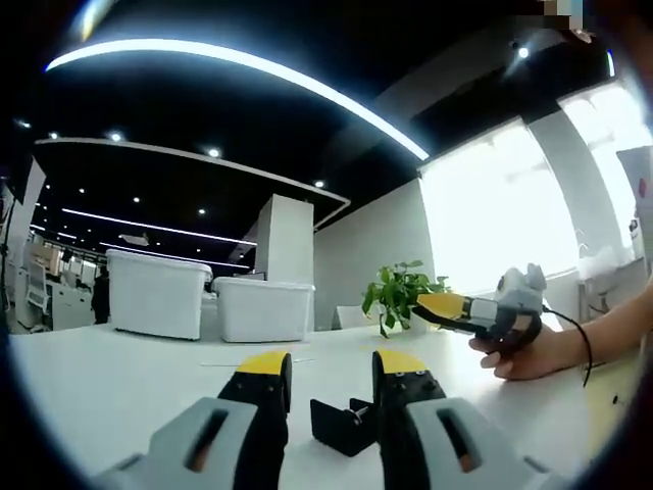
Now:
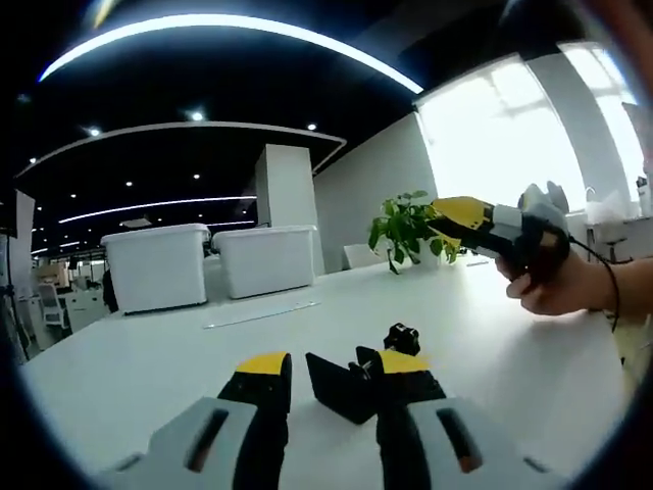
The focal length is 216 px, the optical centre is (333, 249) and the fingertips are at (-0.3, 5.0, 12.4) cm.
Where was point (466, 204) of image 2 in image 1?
[447, 299]
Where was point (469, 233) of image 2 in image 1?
[448, 321]
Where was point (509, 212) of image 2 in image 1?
[486, 305]
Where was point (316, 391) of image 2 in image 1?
[315, 430]
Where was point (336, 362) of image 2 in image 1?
[331, 405]
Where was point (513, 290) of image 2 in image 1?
[486, 363]
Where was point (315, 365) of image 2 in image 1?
[314, 407]
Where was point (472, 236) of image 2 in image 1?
[451, 323]
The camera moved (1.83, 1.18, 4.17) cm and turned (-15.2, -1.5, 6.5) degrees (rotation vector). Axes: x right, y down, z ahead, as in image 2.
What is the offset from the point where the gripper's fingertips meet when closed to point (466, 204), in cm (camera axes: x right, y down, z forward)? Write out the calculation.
In image 1: (447, 299)
Lens distortion: too large to triangulate
Estimated depth ≈ 18.4 cm
Right of the camera ≈ 13.5 cm
Down from the camera ≈ -4.5 cm
From the fingertips = (right, down, depth) − fingertips = (13.5, -4.5, 18.4) − (-0.3, 5.0, 12.4) = (13.8, -9.5, 6.0) cm
Between the fingers? no
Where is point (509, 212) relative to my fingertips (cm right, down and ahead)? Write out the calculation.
In image 1: (486, 305)
Lens distortion: too large to triangulate
Estimated depth ≈ 15.9 cm
Right of the camera ≈ 17.6 cm
Down from the camera ≈ -3.6 cm
From the fingertips = (right, down, depth) − fingertips = (17.6, -3.6, 15.9) − (-0.3, 5.0, 12.4) = (17.9, -8.6, 3.5) cm
Between the fingers? no
